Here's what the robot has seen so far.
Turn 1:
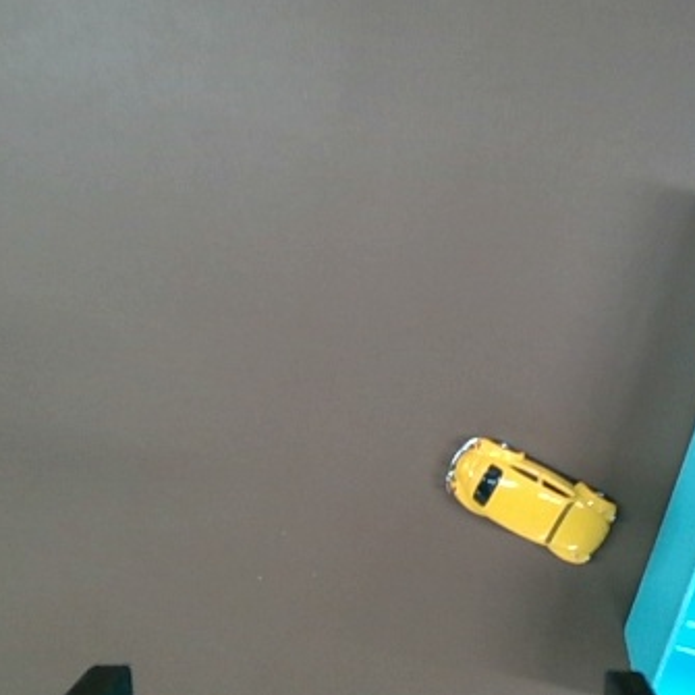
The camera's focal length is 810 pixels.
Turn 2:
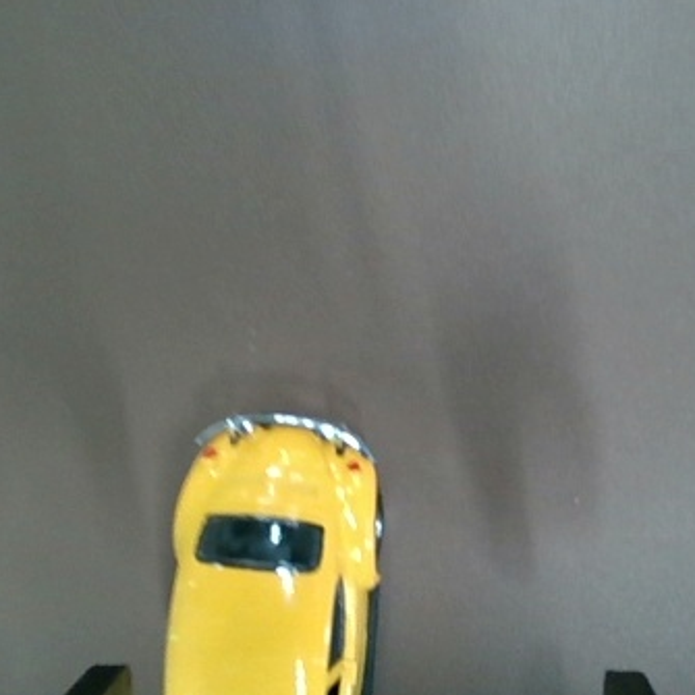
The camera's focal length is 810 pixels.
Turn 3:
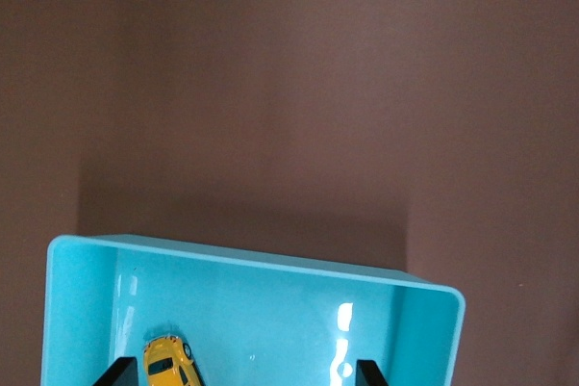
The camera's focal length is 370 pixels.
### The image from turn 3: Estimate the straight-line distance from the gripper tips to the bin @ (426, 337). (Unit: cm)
22.0 cm

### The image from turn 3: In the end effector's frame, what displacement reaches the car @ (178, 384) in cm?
left: 8.1 cm, down: 11.0 cm and forward: 18.6 cm

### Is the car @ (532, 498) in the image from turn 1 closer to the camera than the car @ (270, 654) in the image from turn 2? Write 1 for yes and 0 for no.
0

